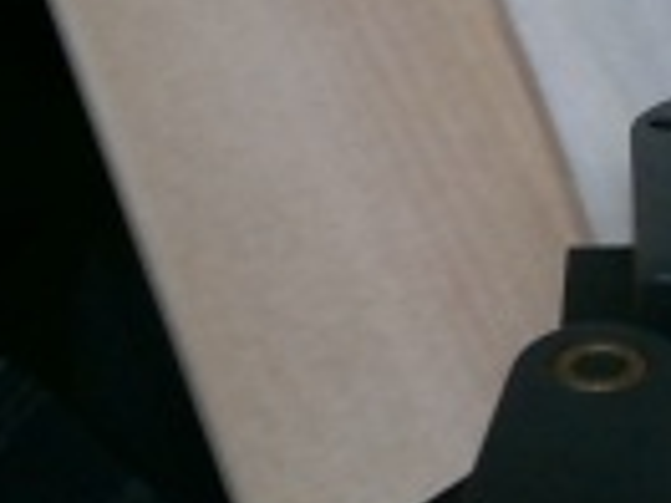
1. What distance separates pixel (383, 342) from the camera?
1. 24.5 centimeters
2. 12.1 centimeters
2. 12.1 centimeters
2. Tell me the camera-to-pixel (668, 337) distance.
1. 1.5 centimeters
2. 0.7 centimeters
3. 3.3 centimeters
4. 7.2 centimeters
4. 7.2 centimeters
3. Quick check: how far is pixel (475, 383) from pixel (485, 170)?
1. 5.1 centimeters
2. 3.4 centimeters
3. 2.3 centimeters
3. 2.3 centimeters
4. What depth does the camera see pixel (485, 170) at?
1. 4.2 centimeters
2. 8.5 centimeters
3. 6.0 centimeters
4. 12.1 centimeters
4. 12.1 centimeters
